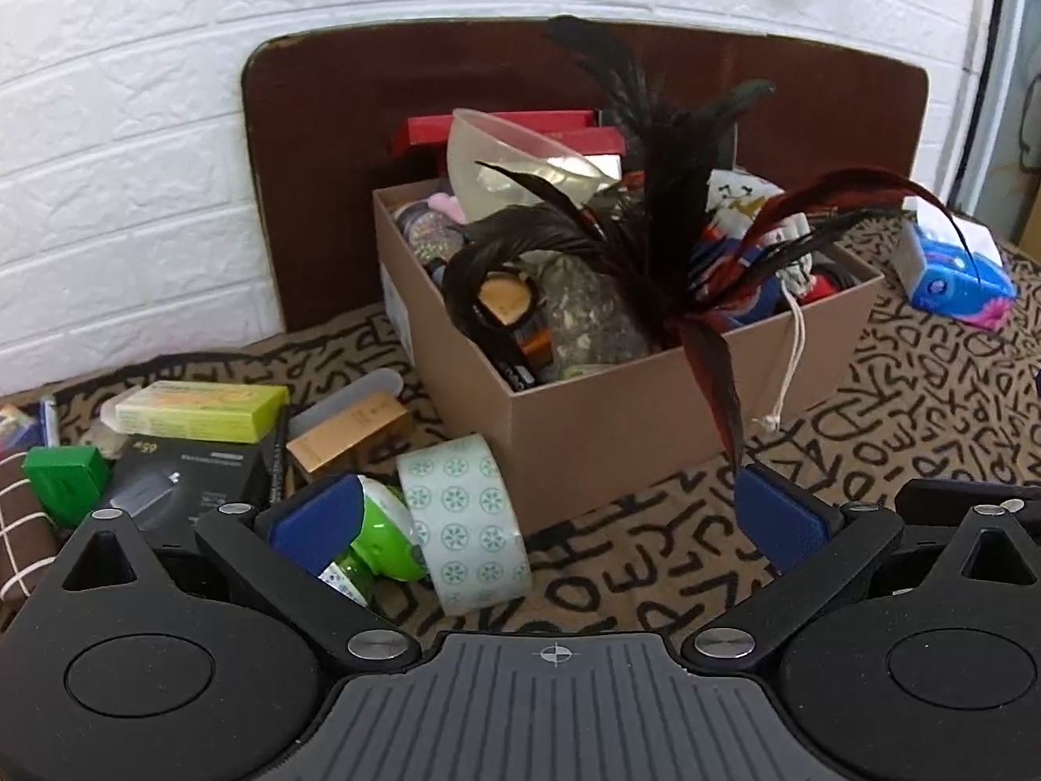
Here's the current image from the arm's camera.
To fit around the patterned tape roll at (469,519), the fingers should spread 2 in.
The actual distance between the patterned tape roll at (469,519) and the brimming brown cardboard box at (654,420) is close to 5 in.
